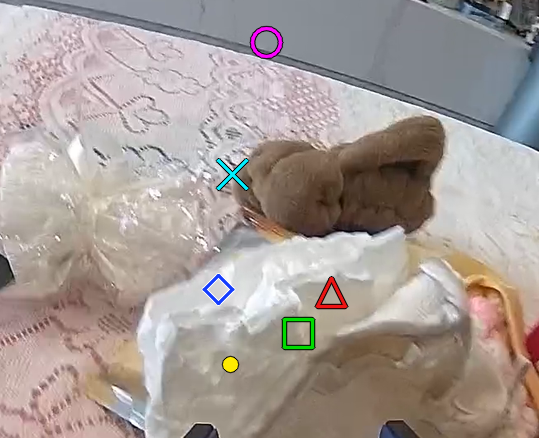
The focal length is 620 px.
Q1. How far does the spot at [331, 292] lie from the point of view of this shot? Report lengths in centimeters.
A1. About 19.7 centimetres.

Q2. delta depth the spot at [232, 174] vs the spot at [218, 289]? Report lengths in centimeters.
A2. By about 23.7 centimetres.

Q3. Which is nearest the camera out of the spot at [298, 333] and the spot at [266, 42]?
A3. The spot at [298, 333], by the look of it.

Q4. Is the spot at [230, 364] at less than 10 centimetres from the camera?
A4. no

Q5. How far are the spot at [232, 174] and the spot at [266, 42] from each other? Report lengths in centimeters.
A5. About 142.1 centimetres, straight-line.

